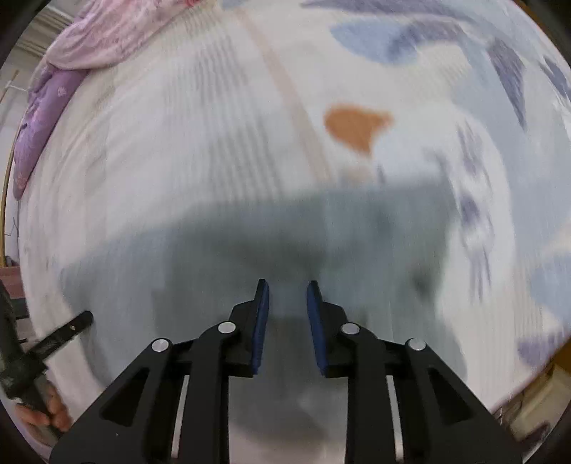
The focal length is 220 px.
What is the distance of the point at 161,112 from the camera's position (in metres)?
0.178

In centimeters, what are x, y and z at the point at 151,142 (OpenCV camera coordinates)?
(-13.6, -8.9, 17.8)

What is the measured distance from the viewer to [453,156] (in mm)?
133

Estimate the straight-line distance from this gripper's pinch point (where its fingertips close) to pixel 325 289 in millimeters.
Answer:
28

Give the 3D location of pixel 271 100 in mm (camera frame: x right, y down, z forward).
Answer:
(-12, -103, 152)

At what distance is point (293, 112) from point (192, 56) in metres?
0.160

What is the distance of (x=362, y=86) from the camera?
0.149m

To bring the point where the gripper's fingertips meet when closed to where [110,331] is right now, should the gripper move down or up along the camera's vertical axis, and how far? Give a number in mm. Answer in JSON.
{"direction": "down", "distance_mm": 87}

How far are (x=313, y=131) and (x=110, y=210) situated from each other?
22.6 cm

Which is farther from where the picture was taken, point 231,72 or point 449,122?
point 231,72

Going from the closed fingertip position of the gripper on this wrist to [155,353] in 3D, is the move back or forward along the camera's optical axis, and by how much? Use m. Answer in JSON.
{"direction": "back", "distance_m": 0.081}

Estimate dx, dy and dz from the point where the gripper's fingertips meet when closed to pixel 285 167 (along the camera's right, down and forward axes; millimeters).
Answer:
(-2, -81, 22)

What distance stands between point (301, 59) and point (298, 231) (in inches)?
5.94

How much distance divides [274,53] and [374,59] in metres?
0.091

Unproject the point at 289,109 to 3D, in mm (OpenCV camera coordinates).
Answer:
(3, -93, 151)

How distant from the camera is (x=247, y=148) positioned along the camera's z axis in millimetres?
156

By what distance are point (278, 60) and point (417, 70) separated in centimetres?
13.0

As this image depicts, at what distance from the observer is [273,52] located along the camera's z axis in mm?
152

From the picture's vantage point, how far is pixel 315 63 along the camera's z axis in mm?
149

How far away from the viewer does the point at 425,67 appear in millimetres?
133

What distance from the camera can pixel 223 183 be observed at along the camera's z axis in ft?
0.522

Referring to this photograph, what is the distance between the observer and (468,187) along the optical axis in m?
0.129

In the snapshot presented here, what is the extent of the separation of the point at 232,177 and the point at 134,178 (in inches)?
4.61
